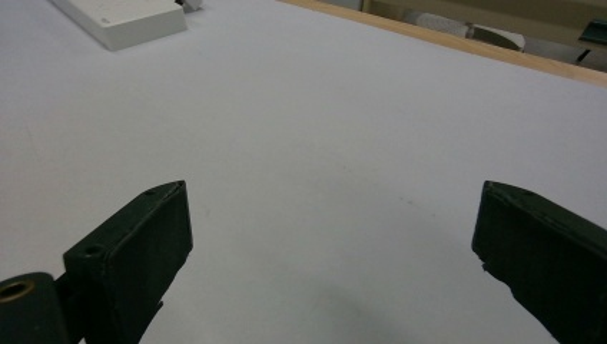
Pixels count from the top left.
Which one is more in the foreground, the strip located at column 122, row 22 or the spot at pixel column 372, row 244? spot at pixel column 372, row 244
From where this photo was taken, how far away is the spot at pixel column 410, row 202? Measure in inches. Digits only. 7
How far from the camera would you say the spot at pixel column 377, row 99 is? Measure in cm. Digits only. 26
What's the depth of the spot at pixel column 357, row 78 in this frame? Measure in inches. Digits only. 11
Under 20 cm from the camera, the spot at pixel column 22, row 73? No
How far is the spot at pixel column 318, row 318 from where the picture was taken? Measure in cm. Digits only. 14
